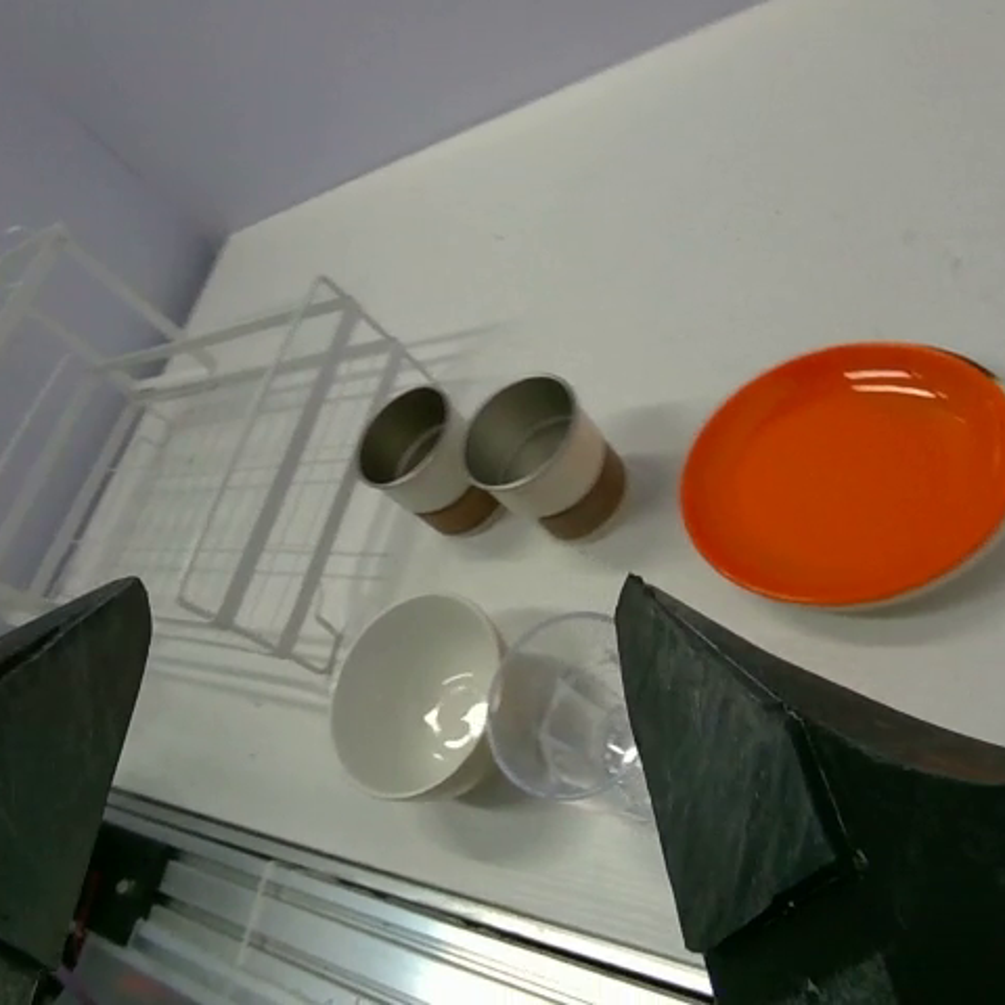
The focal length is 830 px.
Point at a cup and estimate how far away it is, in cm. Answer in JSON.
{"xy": [532, 440], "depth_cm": 50.2}
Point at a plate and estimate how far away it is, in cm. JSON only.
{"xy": [863, 465], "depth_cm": 40.6}
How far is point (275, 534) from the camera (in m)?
0.704
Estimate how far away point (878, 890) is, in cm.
6.6
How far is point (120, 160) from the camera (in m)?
1.036
